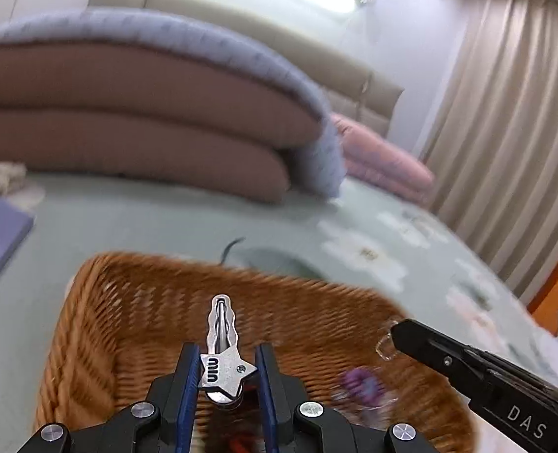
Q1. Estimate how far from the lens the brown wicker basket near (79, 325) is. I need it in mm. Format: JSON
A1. {"result_mm": 125}

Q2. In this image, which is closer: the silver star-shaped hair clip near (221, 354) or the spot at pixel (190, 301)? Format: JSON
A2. {"result": "silver star-shaped hair clip near (221, 354)"}

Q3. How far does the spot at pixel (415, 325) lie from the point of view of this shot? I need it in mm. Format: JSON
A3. {"result_mm": 160}

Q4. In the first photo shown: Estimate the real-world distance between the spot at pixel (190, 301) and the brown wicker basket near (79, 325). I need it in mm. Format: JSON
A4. {"result_mm": 92}

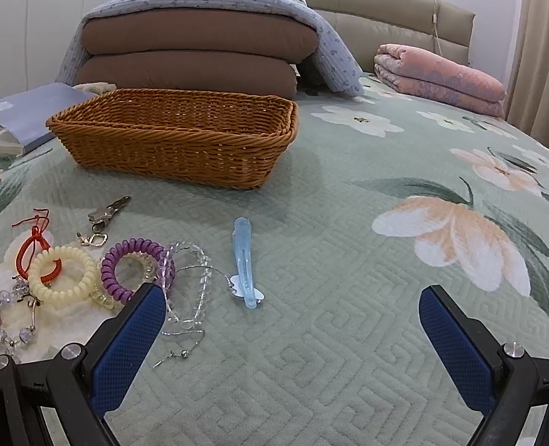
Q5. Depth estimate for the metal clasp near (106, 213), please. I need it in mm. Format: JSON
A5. {"result_mm": 230}

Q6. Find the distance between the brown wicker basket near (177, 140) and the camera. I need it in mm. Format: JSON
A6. {"result_mm": 249}

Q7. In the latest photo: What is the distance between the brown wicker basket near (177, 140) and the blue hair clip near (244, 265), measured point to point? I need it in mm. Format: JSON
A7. {"result_mm": 127}

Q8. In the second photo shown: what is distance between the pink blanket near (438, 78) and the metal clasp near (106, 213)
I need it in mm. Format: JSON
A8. {"result_mm": 1353}

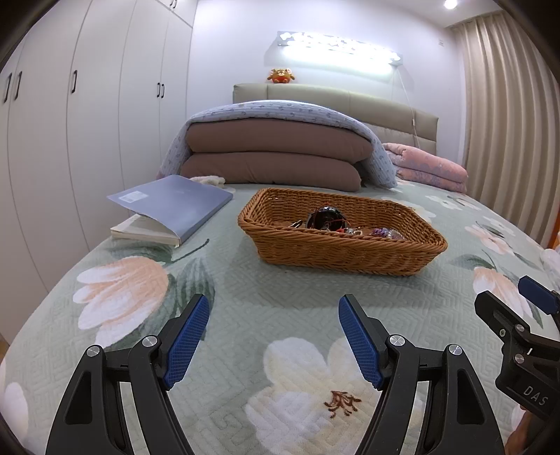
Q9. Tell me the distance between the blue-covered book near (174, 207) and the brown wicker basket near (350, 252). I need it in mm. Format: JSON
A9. {"result_mm": 312}

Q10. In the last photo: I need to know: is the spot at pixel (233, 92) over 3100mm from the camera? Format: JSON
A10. {"result": false}

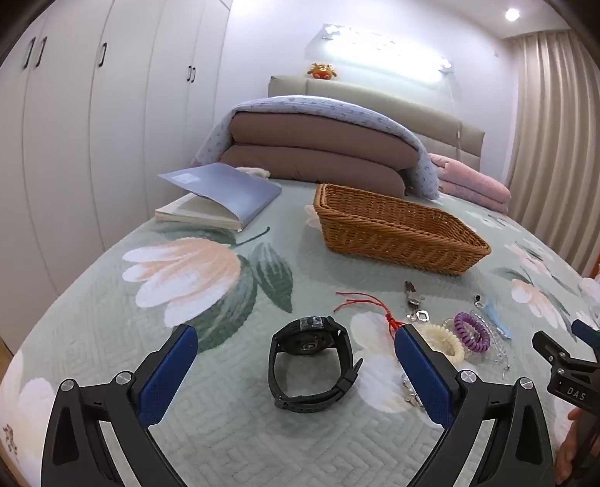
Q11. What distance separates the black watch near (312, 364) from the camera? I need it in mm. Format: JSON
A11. {"result_mm": 168}

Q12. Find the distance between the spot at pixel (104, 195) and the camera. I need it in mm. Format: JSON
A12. {"result_mm": 819}

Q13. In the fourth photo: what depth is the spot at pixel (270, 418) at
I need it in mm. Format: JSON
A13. {"result_mm": 123}

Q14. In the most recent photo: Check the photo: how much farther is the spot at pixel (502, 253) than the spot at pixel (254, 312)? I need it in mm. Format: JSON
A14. {"result_mm": 254}

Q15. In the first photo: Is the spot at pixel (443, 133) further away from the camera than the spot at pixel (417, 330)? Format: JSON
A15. {"result": true}

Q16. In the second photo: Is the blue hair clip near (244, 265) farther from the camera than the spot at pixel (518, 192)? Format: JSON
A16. {"result": false}

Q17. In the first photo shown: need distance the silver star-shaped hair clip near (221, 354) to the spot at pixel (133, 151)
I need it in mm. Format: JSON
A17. {"result_mm": 400}

